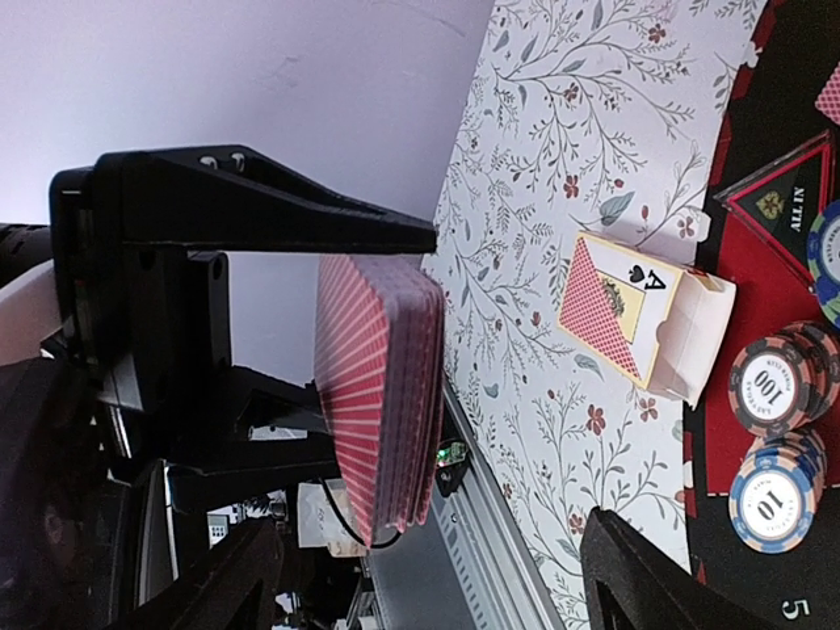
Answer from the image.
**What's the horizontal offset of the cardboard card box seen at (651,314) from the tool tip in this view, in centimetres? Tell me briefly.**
Estimate: 11.3cm right.

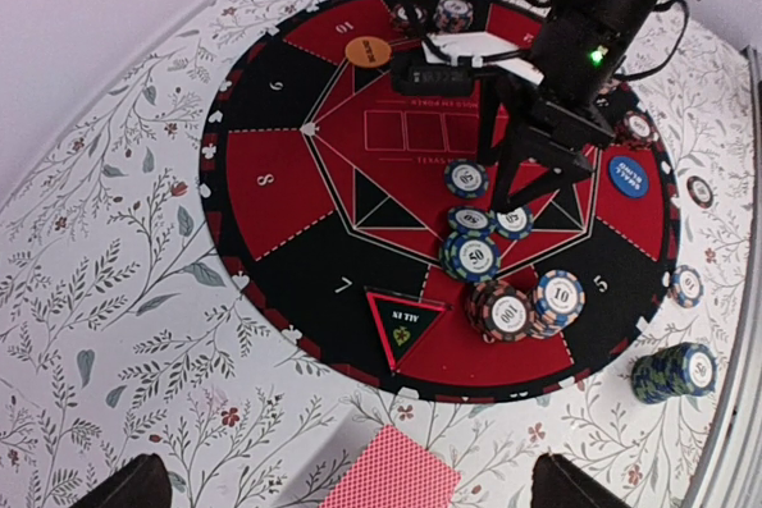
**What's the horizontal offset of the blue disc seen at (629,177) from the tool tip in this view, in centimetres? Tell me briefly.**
Estimate: 27.7cm right.

